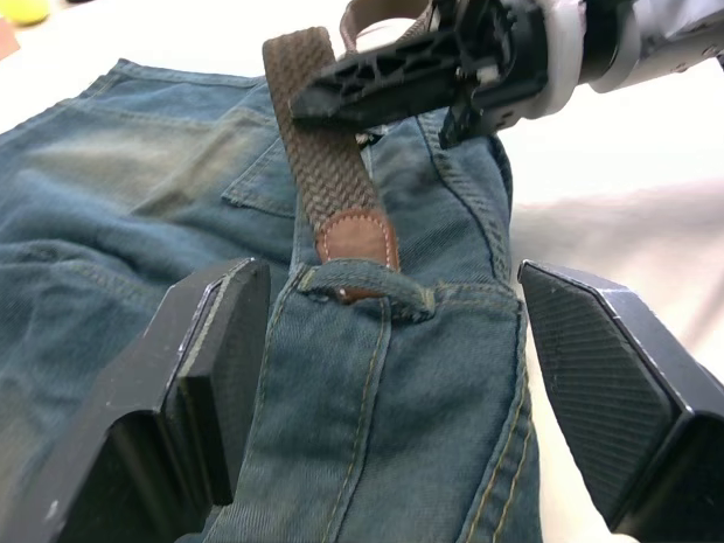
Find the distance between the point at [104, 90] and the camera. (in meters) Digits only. 0.389
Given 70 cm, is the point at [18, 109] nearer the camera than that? yes
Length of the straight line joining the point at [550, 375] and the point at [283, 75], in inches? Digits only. 7.7
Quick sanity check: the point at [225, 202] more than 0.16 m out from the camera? yes
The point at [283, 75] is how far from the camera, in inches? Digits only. 8.9
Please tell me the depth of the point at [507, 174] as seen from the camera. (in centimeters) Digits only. 25.2
